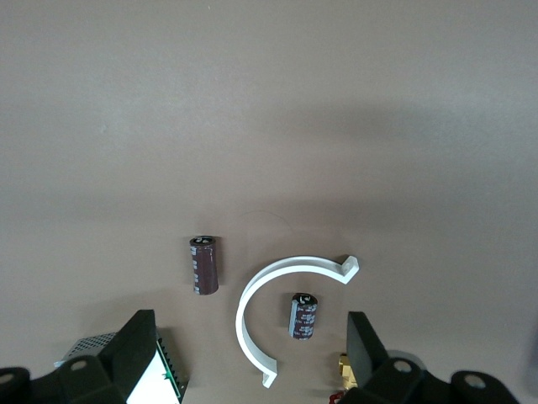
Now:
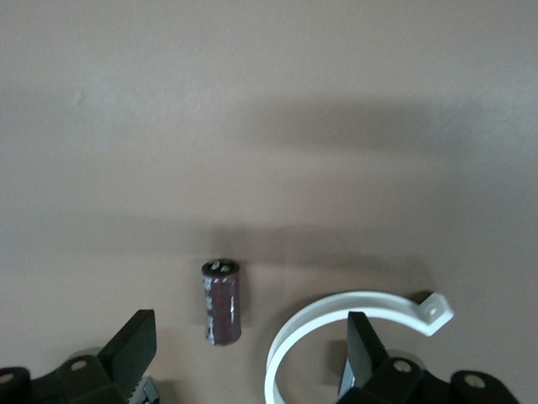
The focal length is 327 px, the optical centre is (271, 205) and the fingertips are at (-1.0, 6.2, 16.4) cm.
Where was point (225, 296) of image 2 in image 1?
[205, 260]
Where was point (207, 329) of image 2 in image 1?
[194, 285]
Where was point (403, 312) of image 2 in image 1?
[329, 269]
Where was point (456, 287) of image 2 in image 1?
[364, 251]
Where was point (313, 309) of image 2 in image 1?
[268, 270]
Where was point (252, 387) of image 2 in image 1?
[228, 330]
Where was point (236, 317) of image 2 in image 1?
[214, 275]
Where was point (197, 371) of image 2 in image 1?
[188, 319]
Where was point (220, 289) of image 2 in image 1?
[202, 255]
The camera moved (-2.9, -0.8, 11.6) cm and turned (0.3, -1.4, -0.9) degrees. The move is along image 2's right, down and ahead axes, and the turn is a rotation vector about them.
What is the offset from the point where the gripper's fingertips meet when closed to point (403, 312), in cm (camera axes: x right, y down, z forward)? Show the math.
Same point in image 1: (329, 269)
Lens distortion: small
Without the rotation = (329, 269) rotated by (-0.3, 1.4, 0.9) degrees = (336, 272)
Shift in x = 336 − 403 = -67 px
Pixels from centre = 336 − 271 = 65 px
Depth = (focal length × move right − pixels from centre × move ahead) / shift = (327 × (-2.9) − 65 × 11.6) / (-67) = (-948.3 − 754) / (-67) = -1702.3 / (-67) = 25.4 cm
Right of the camera ≈ 10.4 cm
Down from the camera ≈ 8.4 cm
Offset = (right, down, depth) − fingertips = (10.4, 8.4, 25.4) − (-1.0, 6.2, 16.4) = (11.4, 2.2, 9.0) cm
Between the fingers? no
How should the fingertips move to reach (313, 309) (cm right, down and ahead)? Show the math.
Same point in image 1: (268, 270)
Lens distortion: small
Without the rotation = (268, 270) rotated by (-0.3, 1.4, 0.9) degrees = (275, 272)
Shift in x = 275 − 313 = -38 px
Pixels from centre = 275 − 271 = 4 px
Depth = (focal length × move right − pixels from centre × move ahead) / shift = (327 × (-2.9) − 4 × 11.6) / (-38) = (-948.3 − 46.4) / (-38) = -994.7 / (-38) = 26.2 cm
Right of the camera = (x − centre x) × depth / focal length = (313 − 271) × 26.2 / 327 = 3.4 cm
Down from the camera = (y − centre y) × depth / focal length = (309 − 205) × 26.2 / 327 = 8.3 cm
Offset = (right, down, depth) − fingertips = (3.4, 8.3, 26.2) − (-1.0, 6.2, 16.4) = (4.4, 2.1, 9.8) cm
Between the fingers? no
